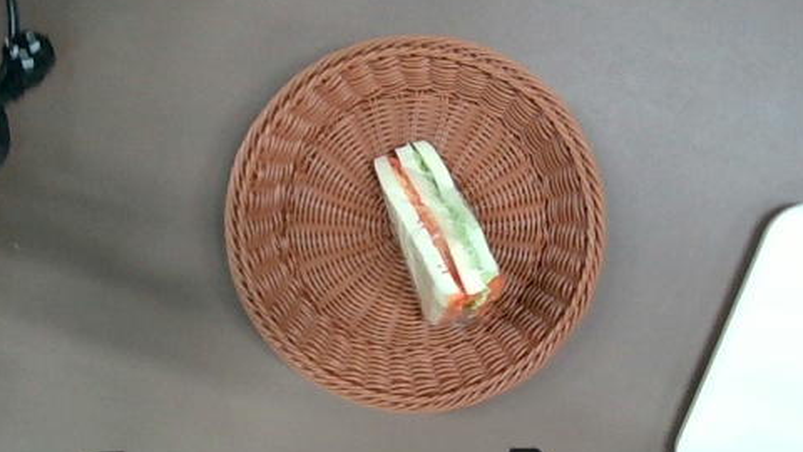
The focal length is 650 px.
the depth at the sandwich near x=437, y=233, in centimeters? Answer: approximately 45.5 centimeters
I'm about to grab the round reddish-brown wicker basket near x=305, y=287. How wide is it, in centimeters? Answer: approximately 29.1 centimeters
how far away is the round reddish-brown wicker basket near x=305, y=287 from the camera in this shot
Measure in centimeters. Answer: approximately 55.1 centimeters
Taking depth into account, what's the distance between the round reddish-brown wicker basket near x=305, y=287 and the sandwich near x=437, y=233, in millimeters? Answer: approximately 149 millimeters
